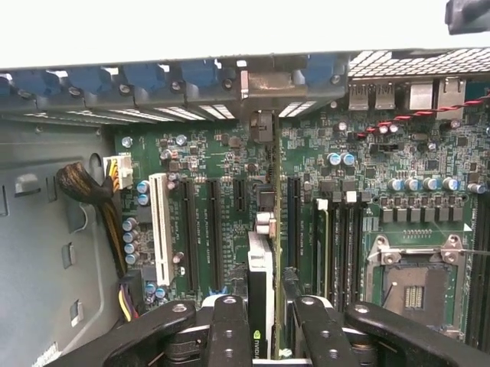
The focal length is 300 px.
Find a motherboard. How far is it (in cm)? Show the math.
Pixel: (377, 215)
Endpoints: (122, 211), (474, 223)
Span in pixels = sqrt((474 - 122)^2 + (223 - 211)^2) = 352 px
Real span ≈ 27.5 cm
Distance = focal length * real span / span in pixels = 300 * 27.5 / 352 = 23.4 cm
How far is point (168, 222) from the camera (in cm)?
23.7
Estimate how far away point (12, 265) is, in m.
0.14
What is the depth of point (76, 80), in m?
0.11
